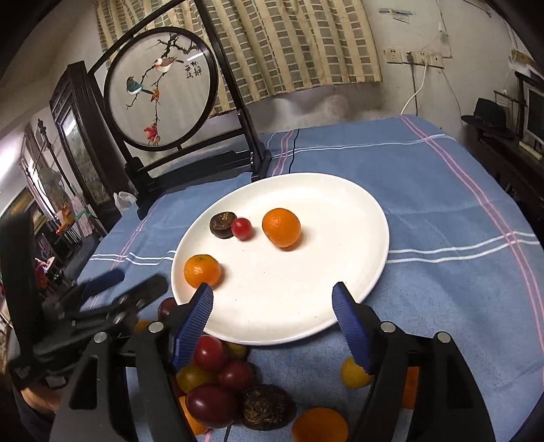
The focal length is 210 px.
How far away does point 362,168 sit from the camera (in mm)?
337

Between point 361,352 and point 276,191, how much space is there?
278 mm

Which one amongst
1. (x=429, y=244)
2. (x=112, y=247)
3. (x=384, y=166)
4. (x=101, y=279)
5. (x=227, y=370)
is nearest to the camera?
(x=227, y=370)

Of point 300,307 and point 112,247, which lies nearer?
point 300,307

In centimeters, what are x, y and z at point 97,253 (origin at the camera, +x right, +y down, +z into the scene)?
(-46.8, 5.9, 41.0)

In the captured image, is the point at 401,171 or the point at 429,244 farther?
the point at 401,171

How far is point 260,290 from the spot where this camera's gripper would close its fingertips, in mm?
89

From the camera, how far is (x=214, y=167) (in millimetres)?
441

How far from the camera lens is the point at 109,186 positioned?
1168 mm

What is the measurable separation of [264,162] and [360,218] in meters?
0.268

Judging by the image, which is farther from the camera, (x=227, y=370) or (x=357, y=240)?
(x=357, y=240)

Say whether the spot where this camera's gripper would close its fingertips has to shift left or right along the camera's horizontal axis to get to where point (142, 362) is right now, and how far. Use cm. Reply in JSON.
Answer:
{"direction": "left", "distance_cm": 4.7}

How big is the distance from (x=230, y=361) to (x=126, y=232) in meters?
0.462

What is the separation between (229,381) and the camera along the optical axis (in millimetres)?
131

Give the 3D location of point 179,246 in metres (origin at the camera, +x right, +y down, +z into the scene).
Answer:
(-0.127, 0.020, 0.262)

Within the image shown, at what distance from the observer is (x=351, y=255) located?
208mm

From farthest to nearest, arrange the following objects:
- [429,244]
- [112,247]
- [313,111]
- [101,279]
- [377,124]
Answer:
[313,111] > [377,124] > [112,247] > [429,244] > [101,279]

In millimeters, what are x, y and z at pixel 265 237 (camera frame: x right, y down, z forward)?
(-10, 8, 271)

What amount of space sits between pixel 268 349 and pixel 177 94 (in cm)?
46.6

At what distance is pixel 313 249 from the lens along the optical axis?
23.4cm

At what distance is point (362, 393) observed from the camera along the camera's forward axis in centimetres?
11.4

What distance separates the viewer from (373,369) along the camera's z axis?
6.0cm

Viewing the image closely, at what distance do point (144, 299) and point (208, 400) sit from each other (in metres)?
0.085

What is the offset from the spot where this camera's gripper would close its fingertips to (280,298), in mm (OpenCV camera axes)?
(6, 30, 71)

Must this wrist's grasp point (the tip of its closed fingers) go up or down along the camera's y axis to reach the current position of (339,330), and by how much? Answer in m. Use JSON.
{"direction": "down", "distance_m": 0.050}

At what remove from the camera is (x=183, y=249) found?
0.263m

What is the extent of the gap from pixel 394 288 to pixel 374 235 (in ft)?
0.188
